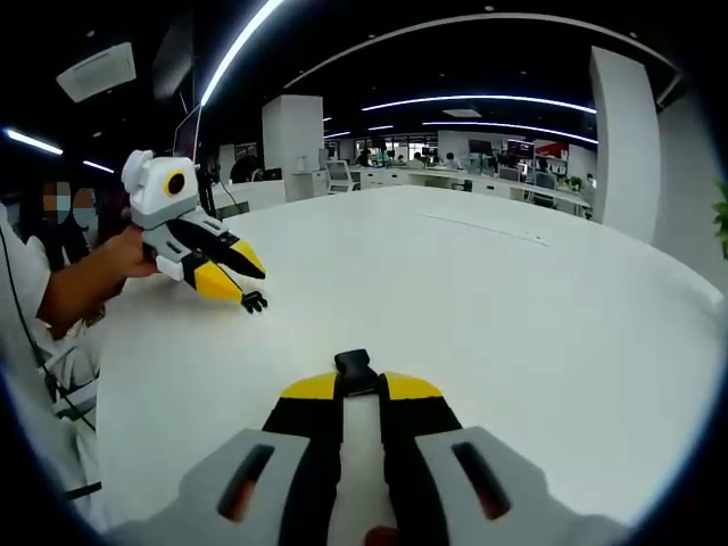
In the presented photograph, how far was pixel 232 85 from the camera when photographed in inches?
114.79

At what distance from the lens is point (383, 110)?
4.82 m

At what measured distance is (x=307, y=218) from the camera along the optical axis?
1.645ft

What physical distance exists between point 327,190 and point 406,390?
3.78m

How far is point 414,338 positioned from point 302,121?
5.15m

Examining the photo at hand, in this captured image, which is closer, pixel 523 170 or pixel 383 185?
pixel 383 185

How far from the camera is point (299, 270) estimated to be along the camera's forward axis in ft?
0.89

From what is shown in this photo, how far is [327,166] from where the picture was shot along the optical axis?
329.6 cm

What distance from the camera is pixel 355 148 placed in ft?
17.60

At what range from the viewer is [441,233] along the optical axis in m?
0.38

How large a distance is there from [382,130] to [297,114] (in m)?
2.17

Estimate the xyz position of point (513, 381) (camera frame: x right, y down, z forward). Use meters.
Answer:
(0.092, 0.067, 0.116)

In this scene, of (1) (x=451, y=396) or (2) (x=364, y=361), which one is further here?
(2) (x=364, y=361)

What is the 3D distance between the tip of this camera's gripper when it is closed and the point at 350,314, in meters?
0.07

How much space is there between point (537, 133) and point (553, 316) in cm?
622.0

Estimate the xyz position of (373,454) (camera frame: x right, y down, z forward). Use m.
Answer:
(0.005, 0.084, 0.088)

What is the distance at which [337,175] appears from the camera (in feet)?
10.55

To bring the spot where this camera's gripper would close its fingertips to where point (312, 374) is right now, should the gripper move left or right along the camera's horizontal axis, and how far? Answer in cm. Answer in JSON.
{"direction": "left", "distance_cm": 4.3}

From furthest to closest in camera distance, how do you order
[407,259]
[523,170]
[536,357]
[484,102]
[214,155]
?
[214,155]
[484,102]
[523,170]
[407,259]
[536,357]

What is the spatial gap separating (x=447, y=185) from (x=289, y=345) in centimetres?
322.0

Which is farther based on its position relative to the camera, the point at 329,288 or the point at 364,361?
the point at 329,288

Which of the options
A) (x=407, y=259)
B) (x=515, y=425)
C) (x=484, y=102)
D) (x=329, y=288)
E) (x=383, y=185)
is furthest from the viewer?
(x=484, y=102)

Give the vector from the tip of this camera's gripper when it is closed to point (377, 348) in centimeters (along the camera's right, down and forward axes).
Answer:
(-0.2, -0.4, 2.8)

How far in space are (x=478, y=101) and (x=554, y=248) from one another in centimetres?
528.9

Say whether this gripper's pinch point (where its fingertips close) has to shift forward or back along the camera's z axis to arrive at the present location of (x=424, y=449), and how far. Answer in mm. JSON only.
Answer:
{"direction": "back", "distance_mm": 76}

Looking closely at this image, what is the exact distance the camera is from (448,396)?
0.12 m

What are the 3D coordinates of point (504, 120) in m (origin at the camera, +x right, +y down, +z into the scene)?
(3.184, -3.447, 3.932)
